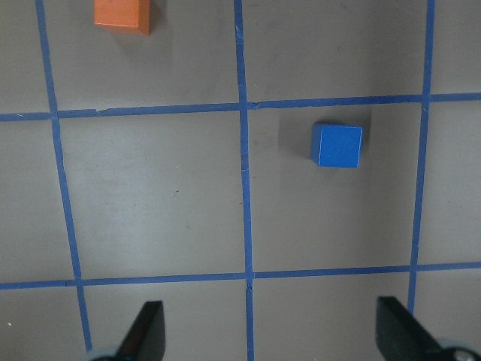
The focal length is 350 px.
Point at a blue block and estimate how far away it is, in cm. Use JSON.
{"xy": [336, 143], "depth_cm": 41.4}
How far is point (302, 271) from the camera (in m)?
0.50
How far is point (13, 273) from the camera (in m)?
0.49
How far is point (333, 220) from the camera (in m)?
0.49
